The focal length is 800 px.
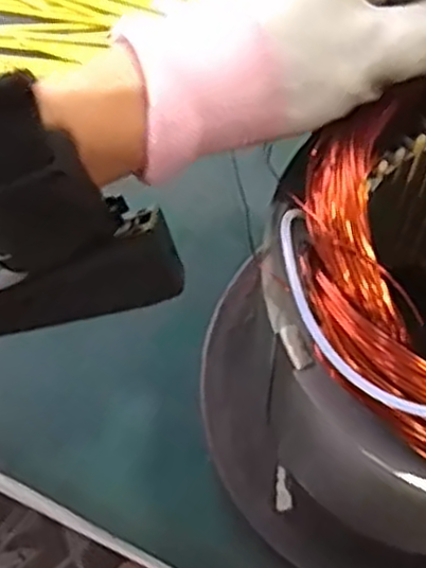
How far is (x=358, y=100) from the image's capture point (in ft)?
0.76

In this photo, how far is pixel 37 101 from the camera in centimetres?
23.1

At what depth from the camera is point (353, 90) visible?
9.06 inches

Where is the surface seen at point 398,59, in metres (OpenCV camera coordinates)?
(0.055, -0.066, 0.228)

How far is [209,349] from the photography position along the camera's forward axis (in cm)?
38.5

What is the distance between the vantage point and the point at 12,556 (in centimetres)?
105.4

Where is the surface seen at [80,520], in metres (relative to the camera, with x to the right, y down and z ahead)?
(-0.059, 0.107, 0.373)

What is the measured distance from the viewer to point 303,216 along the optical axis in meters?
0.24

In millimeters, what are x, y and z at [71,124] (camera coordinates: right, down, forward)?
(-40, -46, 233)

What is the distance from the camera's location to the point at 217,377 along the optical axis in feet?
1.24

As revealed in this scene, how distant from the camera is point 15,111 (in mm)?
231

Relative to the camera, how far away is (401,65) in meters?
0.23
